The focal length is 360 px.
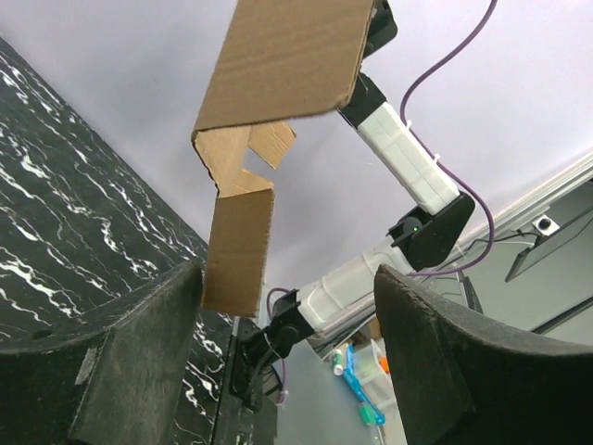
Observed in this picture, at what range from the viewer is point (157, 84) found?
73.8 centimetres

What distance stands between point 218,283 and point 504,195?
0.888m

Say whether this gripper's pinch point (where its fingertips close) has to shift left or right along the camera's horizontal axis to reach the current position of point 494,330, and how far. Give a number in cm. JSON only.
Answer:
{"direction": "right", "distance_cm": 4.6}

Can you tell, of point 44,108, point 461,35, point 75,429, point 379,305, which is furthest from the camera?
point 461,35

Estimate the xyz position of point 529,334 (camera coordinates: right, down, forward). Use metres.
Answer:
(0.052, 0.024, 0.078)

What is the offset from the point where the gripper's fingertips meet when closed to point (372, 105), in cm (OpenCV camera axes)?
(11.6, -18.4, 35.2)

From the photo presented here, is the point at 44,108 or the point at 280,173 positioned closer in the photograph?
the point at 44,108

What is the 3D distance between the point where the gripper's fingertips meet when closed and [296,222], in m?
0.732

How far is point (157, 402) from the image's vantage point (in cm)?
10.1

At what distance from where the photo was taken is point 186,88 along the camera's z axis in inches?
29.28

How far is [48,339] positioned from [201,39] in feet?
2.517

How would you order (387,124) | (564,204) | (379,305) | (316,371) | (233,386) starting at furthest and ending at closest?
(564,204), (316,371), (233,386), (387,124), (379,305)

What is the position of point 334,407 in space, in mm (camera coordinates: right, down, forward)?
(102, 420, 832)

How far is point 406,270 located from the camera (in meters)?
0.566

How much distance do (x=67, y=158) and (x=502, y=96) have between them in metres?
0.850

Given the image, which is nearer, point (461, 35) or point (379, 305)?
point (379, 305)

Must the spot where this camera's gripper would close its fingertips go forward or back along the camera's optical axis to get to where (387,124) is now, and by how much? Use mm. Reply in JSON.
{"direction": "forward", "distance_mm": 358}

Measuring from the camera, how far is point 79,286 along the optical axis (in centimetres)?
45.2

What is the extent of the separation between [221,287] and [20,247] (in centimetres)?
40.0

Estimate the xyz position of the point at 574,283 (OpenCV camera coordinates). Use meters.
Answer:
(1.837, 0.375, 2.309)

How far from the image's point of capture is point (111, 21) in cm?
70.0

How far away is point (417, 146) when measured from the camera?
51.7 cm

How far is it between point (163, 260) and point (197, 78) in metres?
0.378

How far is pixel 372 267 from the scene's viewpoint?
22.71 inches

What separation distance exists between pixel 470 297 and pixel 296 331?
47.9 cm

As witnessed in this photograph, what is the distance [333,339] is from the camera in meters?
0.970

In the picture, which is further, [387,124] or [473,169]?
[473,169]
